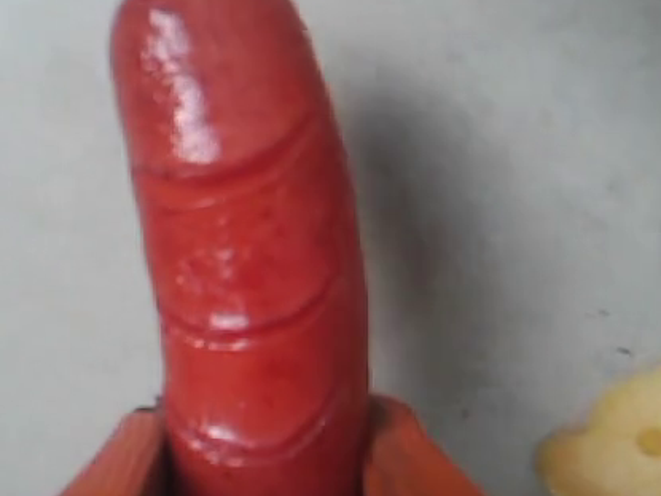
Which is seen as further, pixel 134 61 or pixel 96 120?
pixel 96 120

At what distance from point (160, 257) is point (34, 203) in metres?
0.077

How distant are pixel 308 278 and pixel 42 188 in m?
0.088

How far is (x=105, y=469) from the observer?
9.2cm

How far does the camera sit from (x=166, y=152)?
88 millimetres

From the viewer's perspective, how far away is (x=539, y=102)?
151 millimetres

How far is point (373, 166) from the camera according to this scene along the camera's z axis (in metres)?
0.154

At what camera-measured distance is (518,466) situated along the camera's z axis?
6.62 inches

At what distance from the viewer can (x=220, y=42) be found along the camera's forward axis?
8.6 centimetres

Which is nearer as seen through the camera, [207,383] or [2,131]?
[207,383]

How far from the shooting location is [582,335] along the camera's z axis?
16.2 centimetres

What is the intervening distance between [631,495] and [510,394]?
0.092 ft

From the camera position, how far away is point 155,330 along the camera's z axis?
0.535ft

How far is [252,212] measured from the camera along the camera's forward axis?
0.088 metres

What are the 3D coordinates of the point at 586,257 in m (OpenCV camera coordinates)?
(0.050, 0.002, 0.158)

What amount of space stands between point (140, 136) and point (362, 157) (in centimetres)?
7.0

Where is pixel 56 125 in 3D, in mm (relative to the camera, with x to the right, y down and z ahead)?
(-54, -24, 153)

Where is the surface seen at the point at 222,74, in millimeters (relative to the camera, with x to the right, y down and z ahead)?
(-12, -19, 86)

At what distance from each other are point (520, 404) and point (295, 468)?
0.271 feet

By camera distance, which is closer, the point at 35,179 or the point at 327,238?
the point at 327,238

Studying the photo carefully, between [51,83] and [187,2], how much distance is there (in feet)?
0.248
